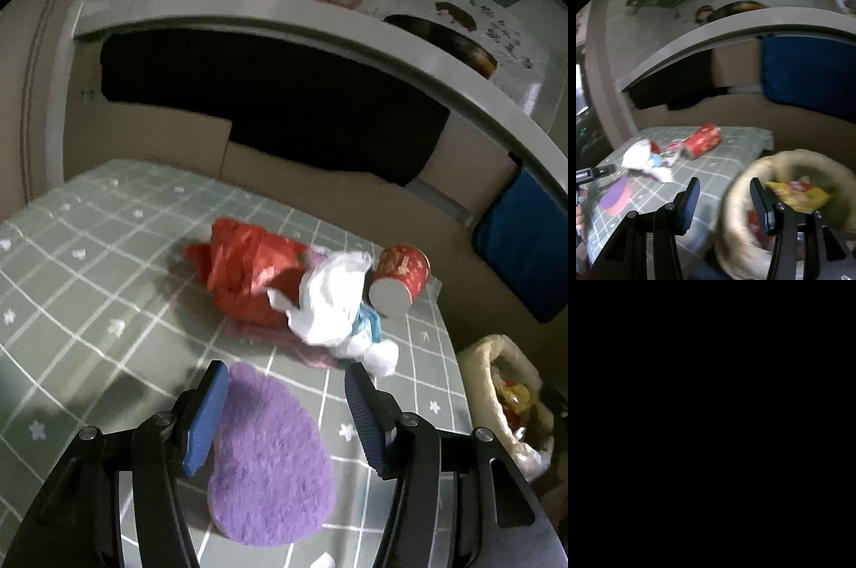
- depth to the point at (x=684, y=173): 283 millimetres
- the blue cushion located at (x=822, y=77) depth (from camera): 214 millimetres
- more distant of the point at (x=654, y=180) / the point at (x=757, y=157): the point at (x=757, y=157)
